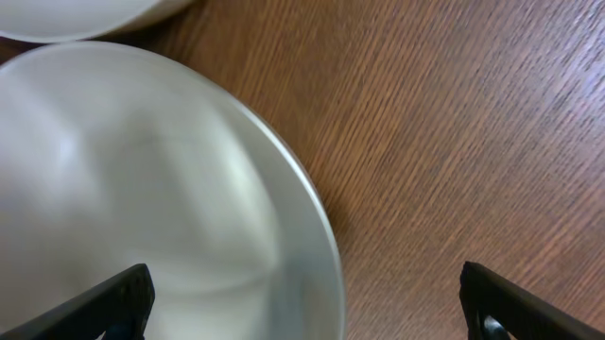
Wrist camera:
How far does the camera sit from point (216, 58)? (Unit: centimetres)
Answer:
15.4cm.
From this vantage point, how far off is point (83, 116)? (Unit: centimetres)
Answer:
16.0cm.
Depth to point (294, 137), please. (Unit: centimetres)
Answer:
15.6cm.
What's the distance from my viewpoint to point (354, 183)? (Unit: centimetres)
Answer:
15.5cm.
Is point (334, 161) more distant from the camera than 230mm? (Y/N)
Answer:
N.
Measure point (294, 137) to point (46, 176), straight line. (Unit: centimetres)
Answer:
14.4cm.
